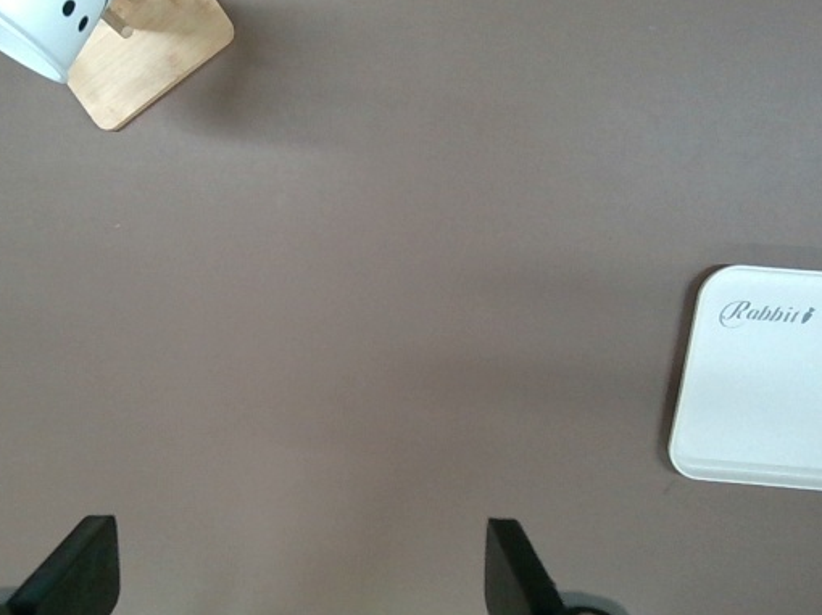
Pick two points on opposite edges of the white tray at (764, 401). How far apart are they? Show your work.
Physical size ≈ 22.0 cm
Edges: (759, 483), (776, 270)
Size in pixels = √((776 - 759)² + (483 - 270)²) = 214 px
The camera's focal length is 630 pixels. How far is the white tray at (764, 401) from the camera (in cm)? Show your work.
Depth = focal length × physical size / size in pixels = 630 × 22.0 / 214 = 64.8 cm
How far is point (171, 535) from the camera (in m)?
0.690
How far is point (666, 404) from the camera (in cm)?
62.8
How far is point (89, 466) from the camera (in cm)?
67.8
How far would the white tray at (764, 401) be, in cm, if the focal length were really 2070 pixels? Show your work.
Depth = focal length × physical size / size in pixels = 2070 × 22.0 / 214 = 212.8 cm
